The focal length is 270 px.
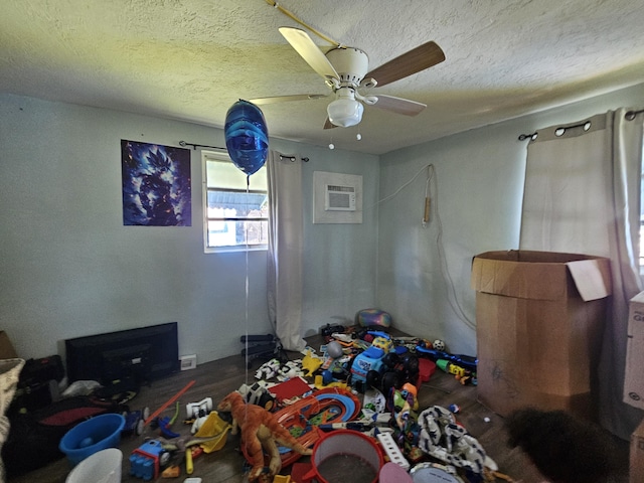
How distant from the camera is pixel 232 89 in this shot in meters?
1.74

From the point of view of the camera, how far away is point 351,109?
1.17 metres

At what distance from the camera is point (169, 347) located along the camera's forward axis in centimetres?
231

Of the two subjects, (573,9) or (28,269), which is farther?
(28,269)

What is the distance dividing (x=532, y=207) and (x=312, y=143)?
2124 mm

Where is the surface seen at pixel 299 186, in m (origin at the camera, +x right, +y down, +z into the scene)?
(-0.24, -0.58, 2.87)

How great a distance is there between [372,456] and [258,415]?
68cm

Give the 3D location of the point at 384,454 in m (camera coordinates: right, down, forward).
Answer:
(0.35, 1.18, 1.50)

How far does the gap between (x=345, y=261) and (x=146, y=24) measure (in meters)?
2.71

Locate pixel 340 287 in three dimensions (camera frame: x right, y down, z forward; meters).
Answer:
(0.23, 0.57, 3.33)

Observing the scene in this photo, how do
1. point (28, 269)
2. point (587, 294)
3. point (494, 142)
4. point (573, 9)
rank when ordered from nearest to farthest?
point (573, 9) → point (587, 294) → point (28, 269) → point (494, 142)

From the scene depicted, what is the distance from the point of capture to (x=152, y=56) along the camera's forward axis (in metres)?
1.40

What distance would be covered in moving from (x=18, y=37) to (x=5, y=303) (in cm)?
168

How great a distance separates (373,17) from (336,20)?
6.1 inches

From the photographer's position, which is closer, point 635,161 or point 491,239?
point 635,161

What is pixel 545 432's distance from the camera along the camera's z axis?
1247 mm

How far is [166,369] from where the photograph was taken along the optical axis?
2295mm

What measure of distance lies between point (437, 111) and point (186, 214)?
2.26 m

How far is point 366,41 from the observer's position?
4.20 ft

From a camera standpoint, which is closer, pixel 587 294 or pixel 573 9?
pixel 573 9

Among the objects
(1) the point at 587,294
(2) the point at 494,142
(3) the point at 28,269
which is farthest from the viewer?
(2) the point at 494,142

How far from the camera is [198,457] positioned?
1533 millimetres

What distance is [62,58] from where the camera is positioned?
55.4 inches
